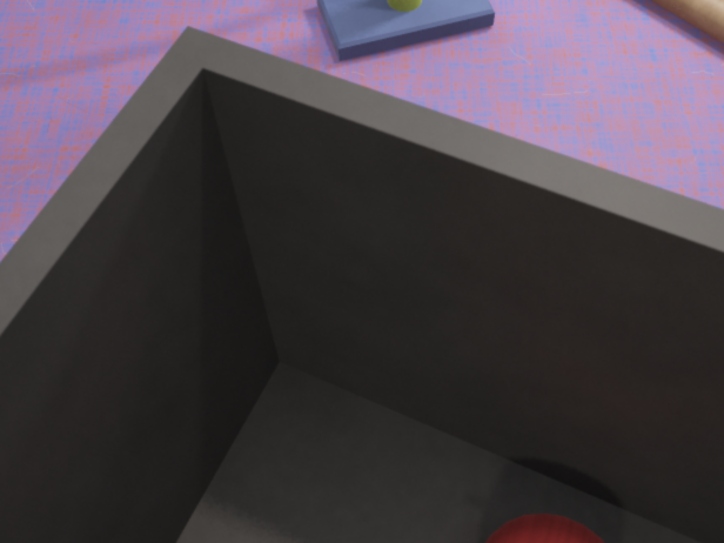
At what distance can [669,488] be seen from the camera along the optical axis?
37.4 cm

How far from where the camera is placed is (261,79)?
272 mm

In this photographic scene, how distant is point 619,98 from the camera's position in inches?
21.75

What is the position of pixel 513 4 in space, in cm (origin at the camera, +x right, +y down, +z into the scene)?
(10.3, -18.3, 59.8)

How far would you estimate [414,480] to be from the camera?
0.427m

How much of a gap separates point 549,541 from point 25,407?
0.207 meters

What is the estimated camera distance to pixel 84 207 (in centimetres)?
24.9

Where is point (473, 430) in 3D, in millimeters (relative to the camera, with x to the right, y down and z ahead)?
(54, 77, 420)

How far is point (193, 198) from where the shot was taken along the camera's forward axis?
30.2 cm

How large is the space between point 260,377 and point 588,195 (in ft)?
0.784

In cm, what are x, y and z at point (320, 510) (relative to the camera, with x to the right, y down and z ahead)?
(-2.0, 11.5, 42.0)

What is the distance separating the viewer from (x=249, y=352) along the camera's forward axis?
1.354ft

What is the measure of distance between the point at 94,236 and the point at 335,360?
191mm

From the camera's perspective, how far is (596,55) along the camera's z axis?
571mm

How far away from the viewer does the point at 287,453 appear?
43.6 centimetres
